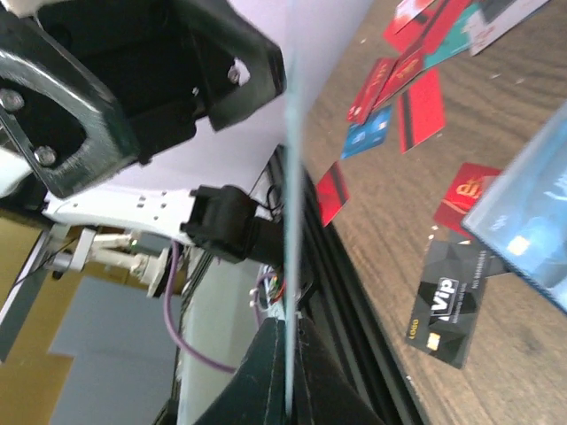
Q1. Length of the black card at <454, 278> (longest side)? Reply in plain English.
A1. It's 8.4 cm long.

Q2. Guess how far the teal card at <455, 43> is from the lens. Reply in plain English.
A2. I'd say 34.1 cm.

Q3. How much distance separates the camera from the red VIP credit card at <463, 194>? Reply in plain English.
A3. The depth is 27.3 cm.

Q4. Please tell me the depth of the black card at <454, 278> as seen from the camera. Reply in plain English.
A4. Roughly 25.5 cm.

